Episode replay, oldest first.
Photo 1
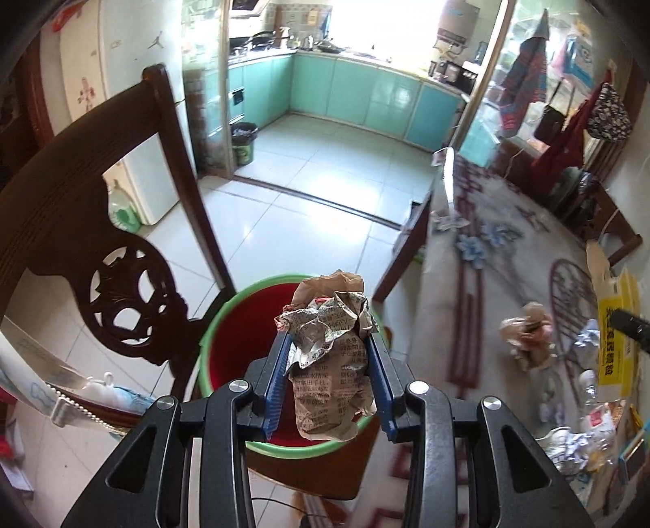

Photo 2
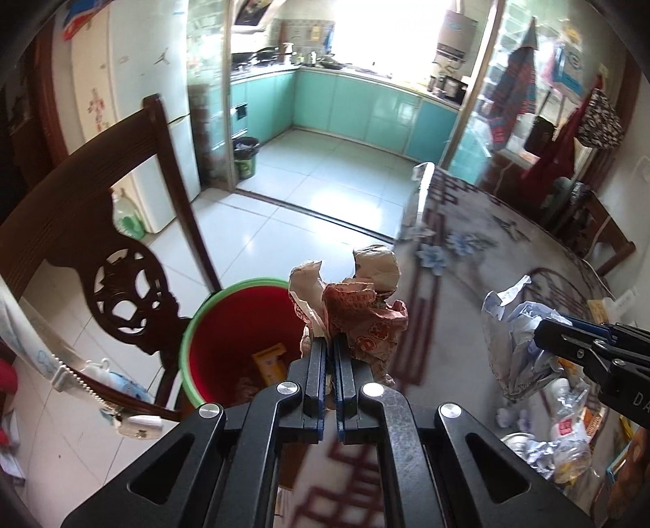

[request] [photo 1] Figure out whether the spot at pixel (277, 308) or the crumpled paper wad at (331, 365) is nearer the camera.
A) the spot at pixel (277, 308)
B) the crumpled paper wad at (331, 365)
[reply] B
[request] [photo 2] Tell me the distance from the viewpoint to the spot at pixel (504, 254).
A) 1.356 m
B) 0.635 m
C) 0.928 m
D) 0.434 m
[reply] D
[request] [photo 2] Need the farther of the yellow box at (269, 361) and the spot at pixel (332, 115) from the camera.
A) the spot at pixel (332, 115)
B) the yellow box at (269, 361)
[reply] A
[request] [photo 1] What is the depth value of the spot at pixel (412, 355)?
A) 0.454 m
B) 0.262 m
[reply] B
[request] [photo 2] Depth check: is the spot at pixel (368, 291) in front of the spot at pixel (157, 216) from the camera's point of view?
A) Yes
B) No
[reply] A
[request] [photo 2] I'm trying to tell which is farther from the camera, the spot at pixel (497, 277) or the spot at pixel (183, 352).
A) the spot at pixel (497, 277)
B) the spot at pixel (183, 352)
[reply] A
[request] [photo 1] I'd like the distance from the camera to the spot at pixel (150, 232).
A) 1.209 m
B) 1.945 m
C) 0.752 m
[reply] A
